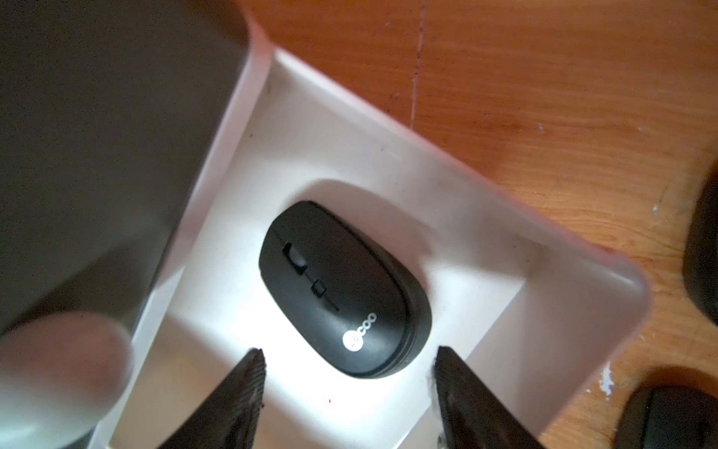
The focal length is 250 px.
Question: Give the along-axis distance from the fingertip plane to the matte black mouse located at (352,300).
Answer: 1.0 in.

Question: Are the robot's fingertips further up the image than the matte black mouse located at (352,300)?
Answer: No.

